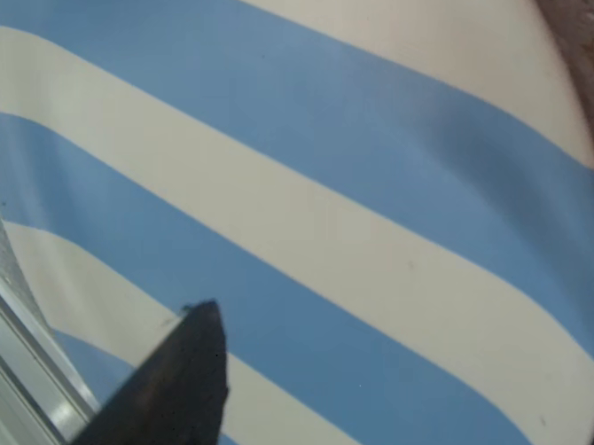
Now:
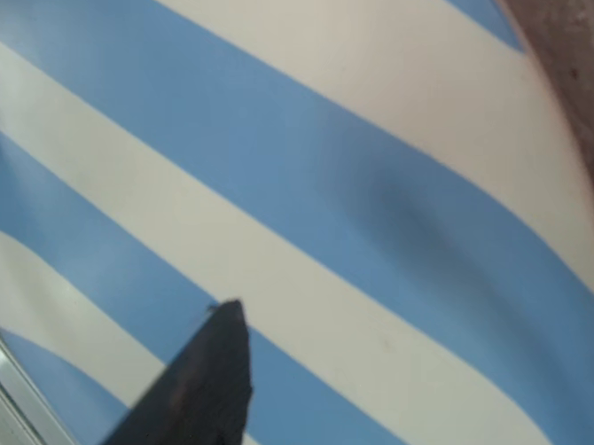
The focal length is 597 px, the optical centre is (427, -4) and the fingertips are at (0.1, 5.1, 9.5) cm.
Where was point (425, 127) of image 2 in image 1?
[439, 57]
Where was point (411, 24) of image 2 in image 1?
out of view
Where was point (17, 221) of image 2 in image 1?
[70, 220]
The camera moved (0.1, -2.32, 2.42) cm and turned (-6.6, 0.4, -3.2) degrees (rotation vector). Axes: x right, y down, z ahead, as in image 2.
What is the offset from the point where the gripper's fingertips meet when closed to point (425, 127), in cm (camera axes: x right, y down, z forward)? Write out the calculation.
In image 1: (439, 57)
Lens distortion: small
Without the rotation = (439, 57) rotated by (6.6, -0.4, 3.2) degrees = (433, -11)
Disparity in y = -11 - 127 = -138 px
Pixels from centre = -11 - (-4) = -7 px
Depth = (focal length * move down - pixels from centre * move ahead) / disparity = (597 * (-2.32) - (-7) * 2.42) / (-138) = (-1385.04 - (-16.94)) / (-138) = -1368.1 / (-138) = 9.9 cm
Right of the camera: about 0.0 cm
Down from the camera: about 2.0 cm
Offset = (right, down, depth) - fingertips = (0.0, 2.0, 9.9) - (0.1, 5.1, 9.5) = (-0.1, -3.1, 0.4) cm
If I closed now, would that point be between the fingertips? no
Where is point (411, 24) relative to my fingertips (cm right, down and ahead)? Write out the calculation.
In image 1: out of view, so can't triangulate
Depth by eye: about 9.1 cm
Right of the camera = (x - centre x) * depth / focal length = (411 - 427) * 9.1 / 597 = -0.2 cm
Down from the camera = (y - centre y) * depth / focal length = (24 - (-4)) * 9.1 / 597 = 0.4 cm
Offset = (right, down, depth) - fingertips = (-0.2, 0.4, 9.1) - (0.1, 5.1, 9.5) = (-0.3, -4.7, -0.4) cm
If I closed now, would that point be between the fingertips? no
